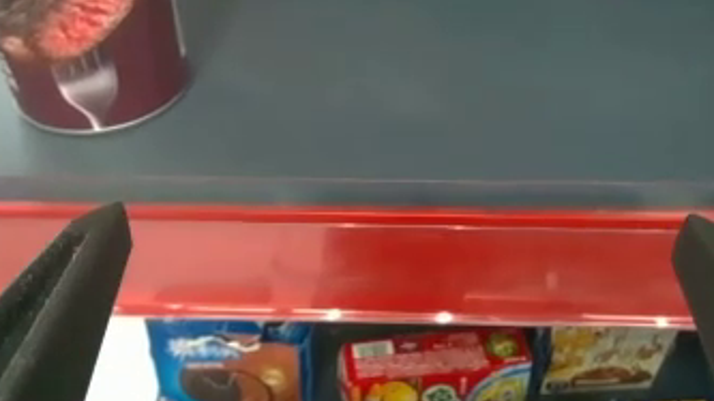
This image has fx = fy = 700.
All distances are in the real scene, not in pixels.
The spot at pixel <95, 191> and the spot at pixel <363, 31>: distance?
0.12m

Estimate the distance between the camera and the spot at pixel <395, 198>.
0.22m

how much farther is the spot at pixel <217, 86> compared to the spot at pixel <95, 191>
0.03m

Please determine how far apart the spot at pixel <537, 189> and the spot at pixel <631, 232> are.
0.03m

Along the viewing direction, how far away is the spot at pixel <631, 232>?
0.22m

